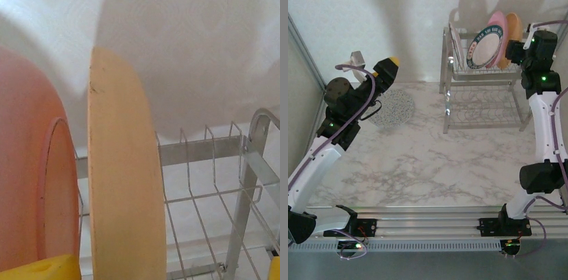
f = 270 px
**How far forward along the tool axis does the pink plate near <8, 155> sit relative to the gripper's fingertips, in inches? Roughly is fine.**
Approximately 1 inch.

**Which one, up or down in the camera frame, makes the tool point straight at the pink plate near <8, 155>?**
Shift up, then it points at the pink plate near <8, 155>.

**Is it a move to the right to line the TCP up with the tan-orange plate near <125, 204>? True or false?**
False.

